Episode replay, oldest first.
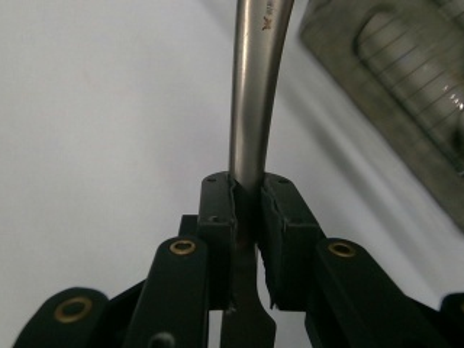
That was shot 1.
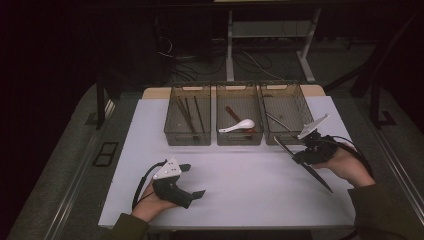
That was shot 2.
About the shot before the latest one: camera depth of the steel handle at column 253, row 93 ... 78 mm
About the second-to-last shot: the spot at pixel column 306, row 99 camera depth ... 177 mm
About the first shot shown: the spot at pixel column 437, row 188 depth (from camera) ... 170 mm
